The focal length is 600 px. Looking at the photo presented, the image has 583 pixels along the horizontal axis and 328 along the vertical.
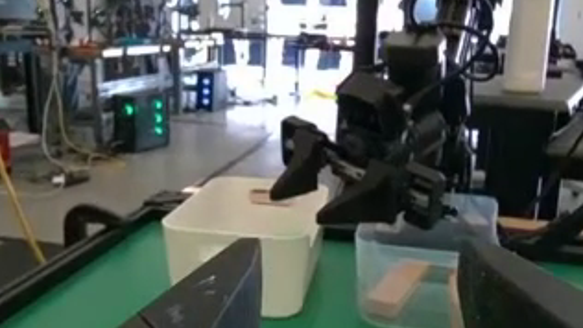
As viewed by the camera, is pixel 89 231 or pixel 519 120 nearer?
pixel 89 231

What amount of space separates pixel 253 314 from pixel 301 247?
1.459 ft

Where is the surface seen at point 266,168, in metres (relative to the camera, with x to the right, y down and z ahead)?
(-0.175, 0.034, 4.307)

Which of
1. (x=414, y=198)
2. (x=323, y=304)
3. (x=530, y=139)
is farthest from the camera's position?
(x=530, y=139)

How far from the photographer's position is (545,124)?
1.080 m

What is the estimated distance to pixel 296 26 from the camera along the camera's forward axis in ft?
16.880

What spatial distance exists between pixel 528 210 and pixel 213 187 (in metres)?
0.697

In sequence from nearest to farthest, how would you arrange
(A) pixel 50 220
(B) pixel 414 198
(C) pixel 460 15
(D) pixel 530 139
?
(B) pixel 414 198 → (C) pixel 460 15 → (D) pixel 530 139 → (A) pixel 50 220

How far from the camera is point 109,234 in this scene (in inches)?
27.89

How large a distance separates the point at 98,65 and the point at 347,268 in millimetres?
4435

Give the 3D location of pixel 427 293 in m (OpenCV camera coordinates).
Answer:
(0.118, 0.113, 0.516)

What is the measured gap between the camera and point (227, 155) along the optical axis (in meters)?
4.686

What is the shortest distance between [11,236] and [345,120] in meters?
2.964

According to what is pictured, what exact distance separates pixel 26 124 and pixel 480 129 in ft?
14.282

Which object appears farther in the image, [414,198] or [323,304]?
[323,304]

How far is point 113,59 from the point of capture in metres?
4.991

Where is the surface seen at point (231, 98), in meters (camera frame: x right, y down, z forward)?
(-0.537, -0.590, 5.432)

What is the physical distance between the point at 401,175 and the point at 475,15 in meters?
0.325

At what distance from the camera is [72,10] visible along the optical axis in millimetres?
4796

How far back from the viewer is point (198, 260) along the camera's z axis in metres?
0.545

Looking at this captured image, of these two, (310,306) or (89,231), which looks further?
(89,231)

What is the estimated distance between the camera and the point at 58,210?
136.00 inches

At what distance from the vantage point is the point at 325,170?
63.4 centimetres
